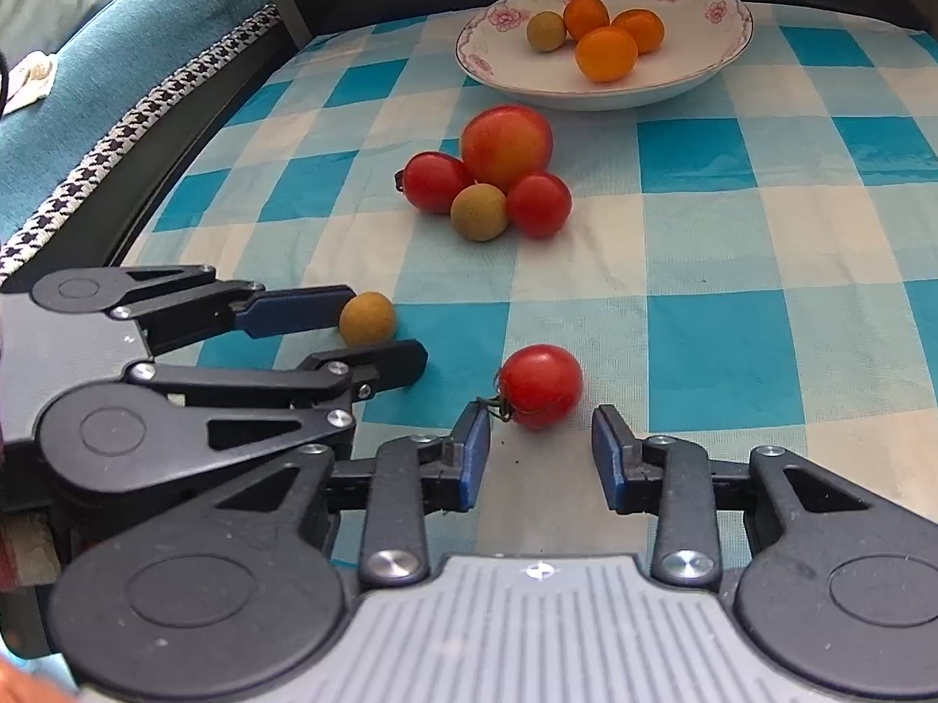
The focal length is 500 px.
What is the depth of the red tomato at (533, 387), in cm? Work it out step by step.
Actual span ~ 2.6 cm
Edge pixels: (496, 387), (583, 387)
Apparent span = 583 - 496 = 87 px
Distance from the camera = focal length * actual span / apparent span = 500 * 2.6 / 87 = 14.9 cm
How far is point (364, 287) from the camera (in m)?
0.232
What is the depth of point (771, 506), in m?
0.069
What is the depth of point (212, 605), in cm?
4.1
